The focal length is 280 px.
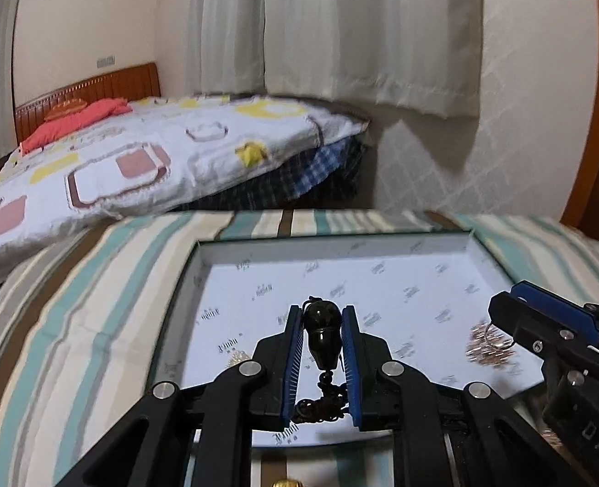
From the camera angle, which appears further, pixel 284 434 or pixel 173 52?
pixel 173 52

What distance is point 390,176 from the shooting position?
94.8 centimetres

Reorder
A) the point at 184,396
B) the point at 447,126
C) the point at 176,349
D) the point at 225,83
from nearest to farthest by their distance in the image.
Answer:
the point at 184,396, the point at 176,349, the point at 447,126, the point at 225,83

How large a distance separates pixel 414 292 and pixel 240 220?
273 mm

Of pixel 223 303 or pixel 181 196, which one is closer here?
pixel 223 303

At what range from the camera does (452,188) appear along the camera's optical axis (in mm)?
797

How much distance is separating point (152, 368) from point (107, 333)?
10.4 cm

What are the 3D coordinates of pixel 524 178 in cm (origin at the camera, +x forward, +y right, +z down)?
(60.6, 64.2, -19.2)

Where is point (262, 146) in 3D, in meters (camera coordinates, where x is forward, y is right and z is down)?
(0.694, -0.098, -0.249)

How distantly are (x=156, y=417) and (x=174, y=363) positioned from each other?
6.49 inches

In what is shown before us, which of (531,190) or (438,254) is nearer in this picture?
(438,254)

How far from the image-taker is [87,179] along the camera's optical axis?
1.623 feet

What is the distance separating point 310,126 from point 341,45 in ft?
0.949

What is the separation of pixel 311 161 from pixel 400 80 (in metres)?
0.378

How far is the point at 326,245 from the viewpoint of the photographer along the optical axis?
304mm

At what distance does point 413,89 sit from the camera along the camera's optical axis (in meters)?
0.678

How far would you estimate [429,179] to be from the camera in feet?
2.771

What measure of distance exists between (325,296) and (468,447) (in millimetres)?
224

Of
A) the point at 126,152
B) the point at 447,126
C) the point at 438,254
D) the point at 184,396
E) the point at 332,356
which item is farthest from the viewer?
the point at 447,126

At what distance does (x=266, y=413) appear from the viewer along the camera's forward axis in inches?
2.57

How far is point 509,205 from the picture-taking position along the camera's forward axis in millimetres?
673

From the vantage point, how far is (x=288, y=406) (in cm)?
6.9

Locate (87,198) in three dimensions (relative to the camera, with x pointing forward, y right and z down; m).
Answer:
(0.455, -0.441, -0.092)
